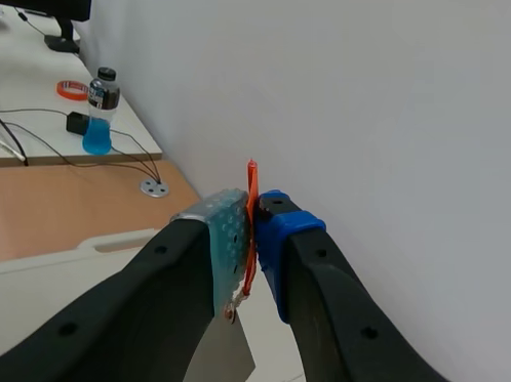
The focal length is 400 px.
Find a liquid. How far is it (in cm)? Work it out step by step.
Position in the image: (96, 142)
Endpoints: (96, 118), (96, 154)
Span in pixels = 154 - 118 = 36 px
Actual span ~ 9.4 cm
Distance = focal length * actual span / span in pixels = 400 * 9.4 / 36 = 104.4 cm
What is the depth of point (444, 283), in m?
0.609
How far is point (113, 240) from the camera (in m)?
0.571
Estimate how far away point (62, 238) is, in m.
0.805
